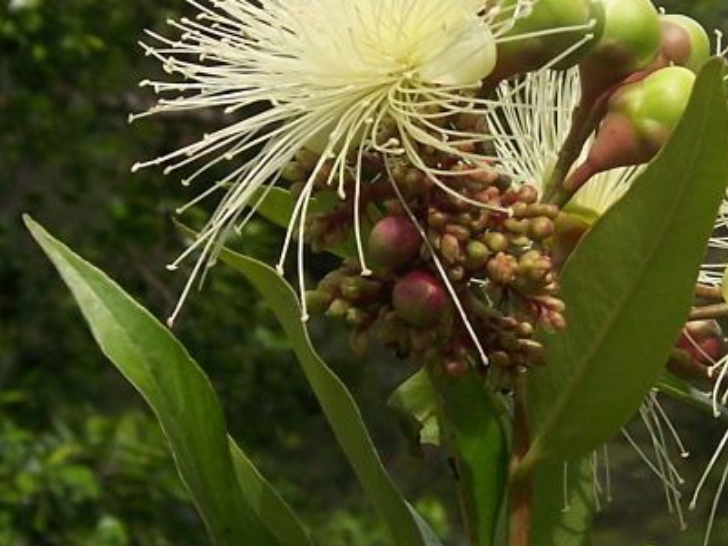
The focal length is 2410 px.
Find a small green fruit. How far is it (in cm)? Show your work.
Pixel: (636, 124)
Edges: (570, 191), (688, 71)
Size in pixels = sqrt((688 - 570)^2 + (191 - 71)^2) = 168 px
Physical size ≈ 2.8 cm
Distance from the camera = focal length * physical size / size in pixels = 2410 * 2.8 / 168 = 40.2 cm
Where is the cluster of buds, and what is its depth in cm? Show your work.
Pixel: (445, 271)
Edges: (311, 231), (563, 305)
Size in pixels = sqrt((563 - 311)^2 + (305 - 231)^2) = 263 px
Physical size ≈ 4.2 cm
Distance from the camera = focal length * physical size / size in pixels = 2410 * 4.2 / 263 = 38.5 cm
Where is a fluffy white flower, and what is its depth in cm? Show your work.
Pixel: (547, 133)
Edges: (503, 82), (607, 209)
Size in pixels = sqrt((607 - 503)^2 + (209 - 82)^2) = 164 px
Physical size ≈ 3.2 cm
Distance from the camera = focal length * physical size / size in pixels = 2410 * 3.2 / 164 = 47.0 cm
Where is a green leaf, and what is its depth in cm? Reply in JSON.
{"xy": [373, 476], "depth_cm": 41.1}
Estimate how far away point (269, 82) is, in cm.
42.0
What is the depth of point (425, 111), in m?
0.403
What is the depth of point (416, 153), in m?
0.390
